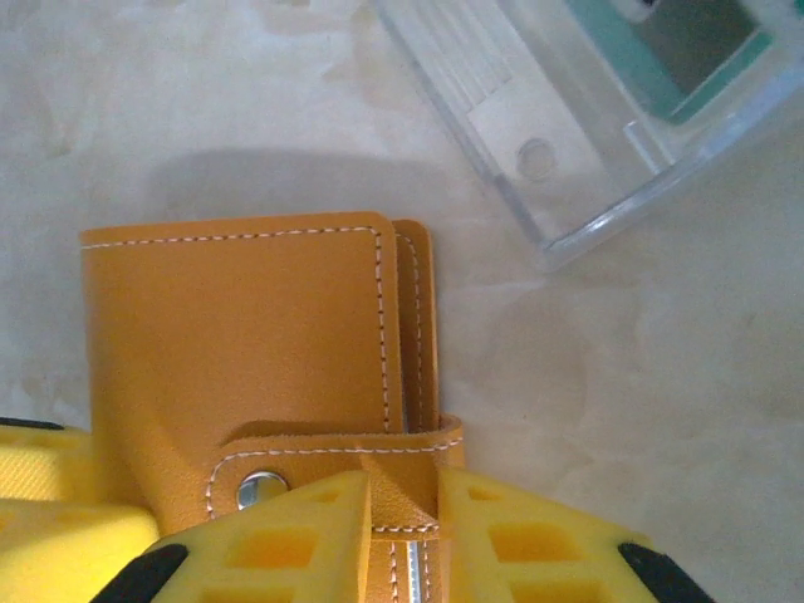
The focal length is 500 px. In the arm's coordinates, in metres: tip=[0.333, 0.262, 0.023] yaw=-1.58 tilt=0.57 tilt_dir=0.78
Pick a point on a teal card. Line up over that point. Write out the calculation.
Teal card: at (672, 44)
Where the gripper would land: (405, 493)
Offset right in the image ≈ 0.041 m
Offset up in the image ≈ 0.066 m
Image right, in the arm's axes = (cos(yaw), sin(yaw)) = (cos(-1.58), sin(-1.58)) = (-0.009, -1.000)
Image up, in the arm's axes = (-sin(yaw), cos(yaw)) = (1.000, -0.009)
Move = offset right × image right + offset up × image up = 0.041 × (-0.009, -1.000) + 0.066 × (1.000, -0.009) = (0.066, -0.042) m
Goal = tip + move = (0.333, 0.262) + (0.066, -0.042) = (0.399, 0.220) m
Length of the move = √(0.066² + (-0.042)²) = 0.078 m
Lined up before the move (within 0.02 m)? 0.078 ≥ 0.02, so no
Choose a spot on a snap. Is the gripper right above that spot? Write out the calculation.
Snap: at (263, 488)
Where the gripper would land: (405, 493)
Offset right in the image ≈ -0.023 m
Offset up in the image ≈ 0.003 m
Image right, in the arm's axes = (cos(yaw), sin(yaw)) = (cos(-1.58), sin(-1.58)) = (-0.009, -1.000)
Image up, in the arm's axes = (-sin(yaw), cos(yaw)) = (1.000, -0.009)
Move = offset right × image right + offset up × image up = -0.023 × (-0.009, -1.000) + 0.003 × (1.000, -0.009) = (0.003, 0.023) m
Goal = tip + move = (0.333, 0.262) + (0.003, 0.023) = (0.336, 0.285) m
Length of the move = √(0.003² + 0.023²) = 0.023 m
Lined up (within 0.02 m)? 0.023 ≥ 0.02, so no
